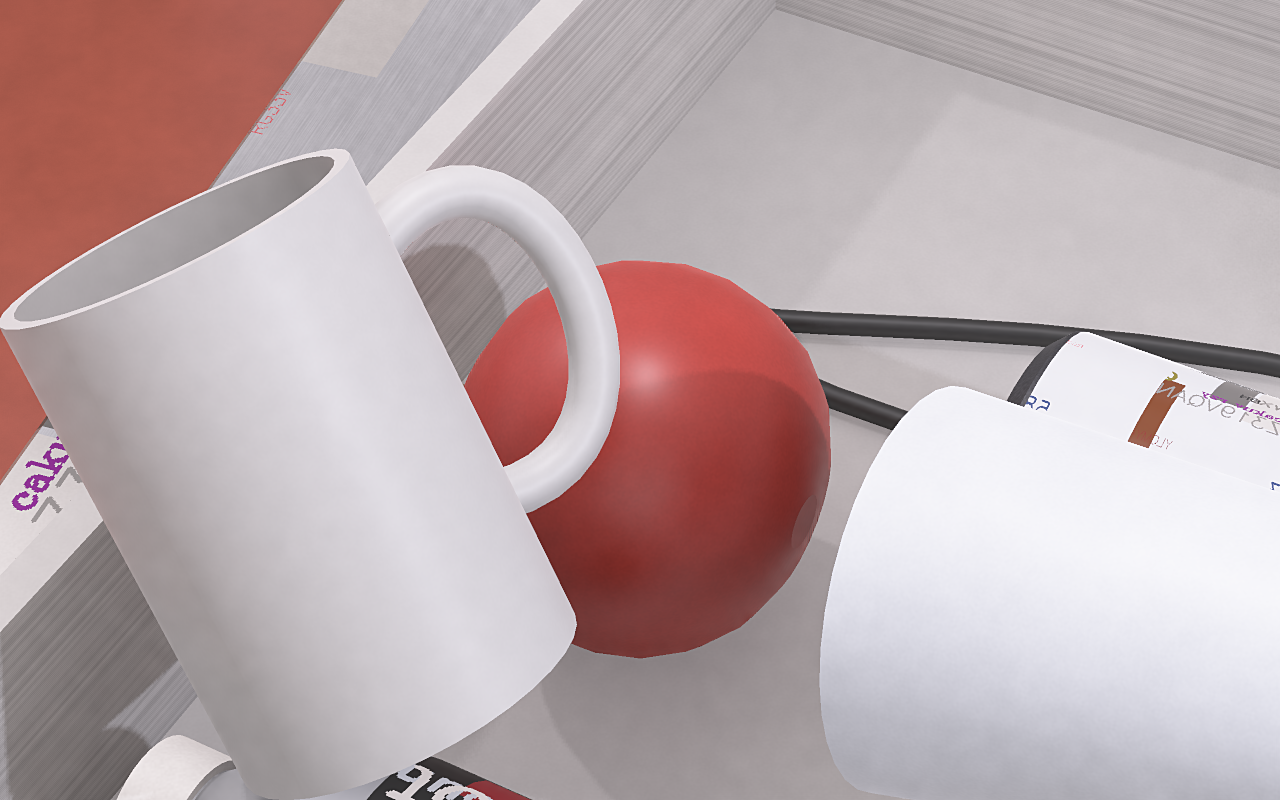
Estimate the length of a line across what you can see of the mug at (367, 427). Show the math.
Actual span: about 11.4 cm
Edges: (234, 179), (515, 702)
Span in pixels = sqrt((515 - 234)^2 + (702 - 179)^2) = 594 px
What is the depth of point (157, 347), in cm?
47.7
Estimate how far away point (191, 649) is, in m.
0.506
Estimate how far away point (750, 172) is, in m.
0.734
